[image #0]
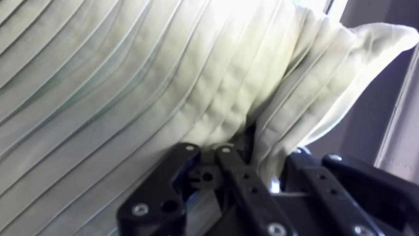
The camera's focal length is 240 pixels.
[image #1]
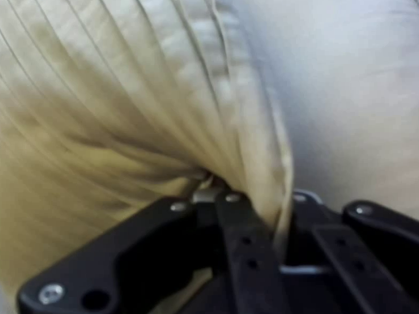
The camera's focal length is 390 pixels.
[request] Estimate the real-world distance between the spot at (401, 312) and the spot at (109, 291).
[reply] Roughly 2.3 inches.
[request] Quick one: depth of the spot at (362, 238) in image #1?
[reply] Roughly 4.8 inches.
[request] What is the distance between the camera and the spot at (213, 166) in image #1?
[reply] Roughly 5.5 inches.
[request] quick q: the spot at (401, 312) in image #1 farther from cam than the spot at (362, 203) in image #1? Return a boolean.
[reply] False
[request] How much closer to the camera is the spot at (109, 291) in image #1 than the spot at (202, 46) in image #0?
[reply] 2.0 inches.
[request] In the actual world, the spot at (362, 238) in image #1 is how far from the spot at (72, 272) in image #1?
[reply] Roughly 3.3 inches.
